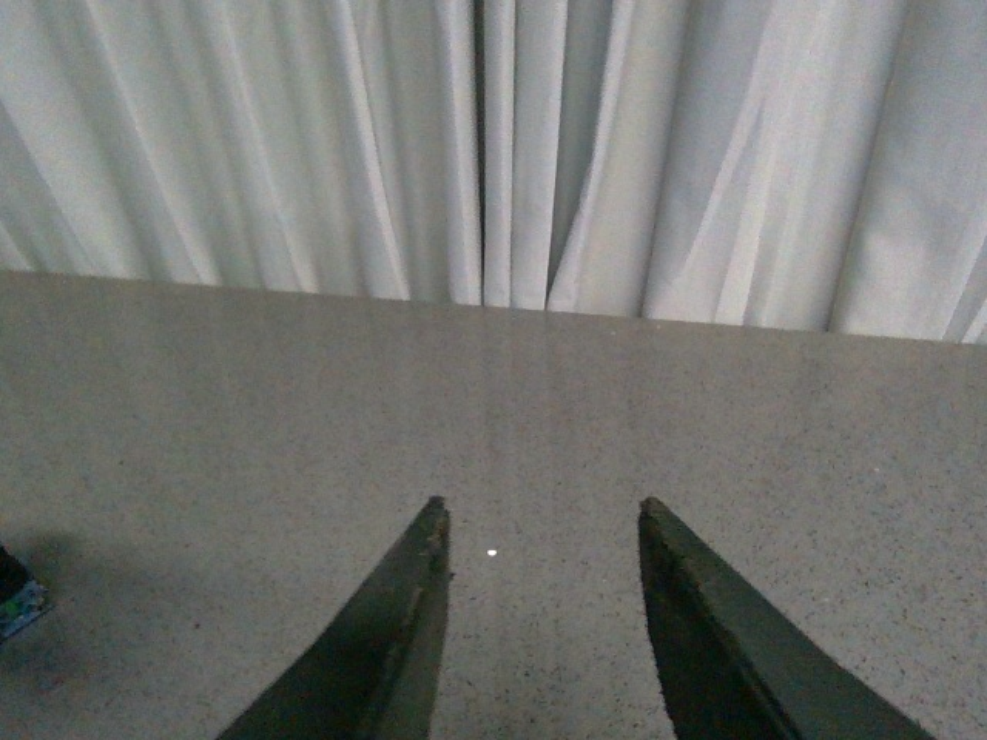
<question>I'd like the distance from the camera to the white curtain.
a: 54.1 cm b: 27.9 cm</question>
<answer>a</answer>
